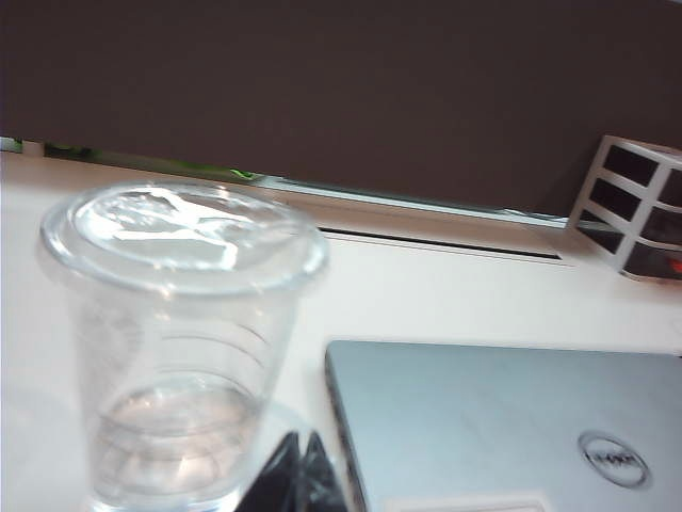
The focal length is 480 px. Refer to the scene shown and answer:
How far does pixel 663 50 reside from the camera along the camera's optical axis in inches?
26.11

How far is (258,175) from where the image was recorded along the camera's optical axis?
693 millimetres

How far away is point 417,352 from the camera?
0.351 m

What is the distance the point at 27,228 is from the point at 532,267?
21.76 inches

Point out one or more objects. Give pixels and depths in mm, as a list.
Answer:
- Dell laptop (512,428): 299 mm

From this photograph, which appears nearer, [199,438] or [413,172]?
[199,438]

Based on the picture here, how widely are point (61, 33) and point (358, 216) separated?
0.403 metres

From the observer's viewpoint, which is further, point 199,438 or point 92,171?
point 92,171

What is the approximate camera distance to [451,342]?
413 mm

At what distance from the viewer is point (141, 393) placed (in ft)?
0.948

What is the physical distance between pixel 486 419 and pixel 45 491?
0.238m

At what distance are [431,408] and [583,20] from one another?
57.2 cm

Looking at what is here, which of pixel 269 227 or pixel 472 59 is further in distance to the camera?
pixel 472 59

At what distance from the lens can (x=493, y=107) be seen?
0.664 meters

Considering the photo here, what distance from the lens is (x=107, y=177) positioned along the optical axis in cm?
58.7

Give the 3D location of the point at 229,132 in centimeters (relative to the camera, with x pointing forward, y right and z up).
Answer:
(62.6, -15.6, 16.1)

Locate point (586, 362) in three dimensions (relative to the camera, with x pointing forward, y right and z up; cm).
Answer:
(38.9, 18.9, -8.4)

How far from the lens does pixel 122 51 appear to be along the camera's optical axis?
22.08 inches
